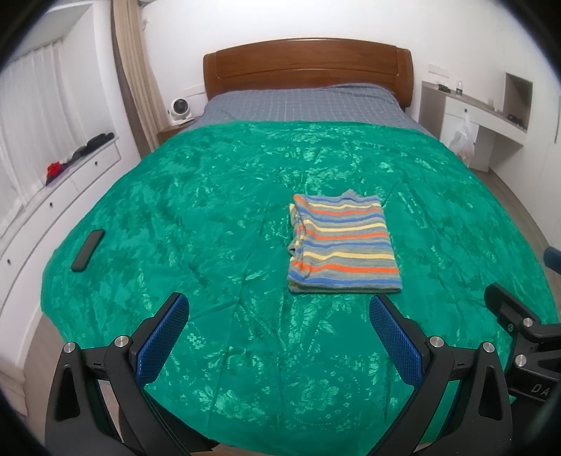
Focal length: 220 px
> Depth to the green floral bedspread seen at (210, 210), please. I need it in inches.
20.0 inches.
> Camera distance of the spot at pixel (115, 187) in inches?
28.3 inches.
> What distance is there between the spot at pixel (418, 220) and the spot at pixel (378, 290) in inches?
9.3 inches.
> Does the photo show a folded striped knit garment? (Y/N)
Y.
